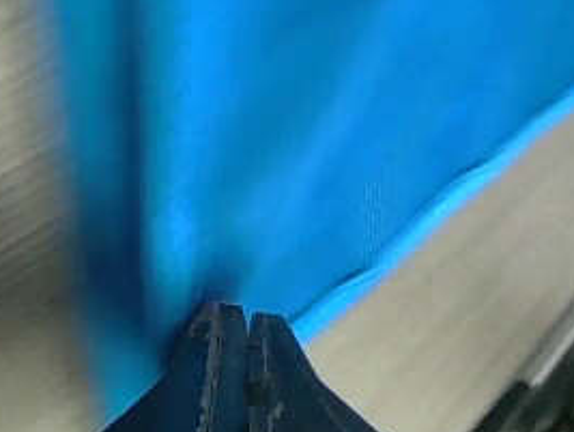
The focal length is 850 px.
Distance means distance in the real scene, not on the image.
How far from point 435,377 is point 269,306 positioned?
149mm

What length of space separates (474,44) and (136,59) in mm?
122

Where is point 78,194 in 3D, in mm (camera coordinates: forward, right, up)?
(125, -31, 3)

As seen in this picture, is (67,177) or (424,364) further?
(424,364)

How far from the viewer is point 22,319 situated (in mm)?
126

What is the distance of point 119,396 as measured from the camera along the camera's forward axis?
14.8cm

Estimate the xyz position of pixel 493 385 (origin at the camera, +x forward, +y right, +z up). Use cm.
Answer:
(38.0, 9.2, -7.6)

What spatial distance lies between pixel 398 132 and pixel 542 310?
0.232m

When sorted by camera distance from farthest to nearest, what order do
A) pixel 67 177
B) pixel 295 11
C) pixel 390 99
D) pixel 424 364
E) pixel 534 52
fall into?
pixel 424 364
pixel 534 52
pixel 390 99
pixel 295 11
pixel 67 177

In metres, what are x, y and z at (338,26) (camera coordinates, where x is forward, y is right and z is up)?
(0.164, 0.010, 0.037)

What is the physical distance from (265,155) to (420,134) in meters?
0.066

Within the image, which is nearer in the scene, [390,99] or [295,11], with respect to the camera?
[295,11]

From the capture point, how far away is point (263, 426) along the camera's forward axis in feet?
0.298

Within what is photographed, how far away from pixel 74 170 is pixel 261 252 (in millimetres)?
53

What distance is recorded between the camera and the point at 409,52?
193 mm

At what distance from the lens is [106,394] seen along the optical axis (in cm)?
14.8

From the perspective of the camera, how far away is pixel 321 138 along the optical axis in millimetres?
172

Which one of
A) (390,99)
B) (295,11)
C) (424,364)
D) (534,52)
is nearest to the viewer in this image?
(295,11)

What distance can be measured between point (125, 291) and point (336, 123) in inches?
2.39

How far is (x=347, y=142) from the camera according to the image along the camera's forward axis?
0.182 metres

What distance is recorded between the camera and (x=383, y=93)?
188 mm

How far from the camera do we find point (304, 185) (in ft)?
0.565
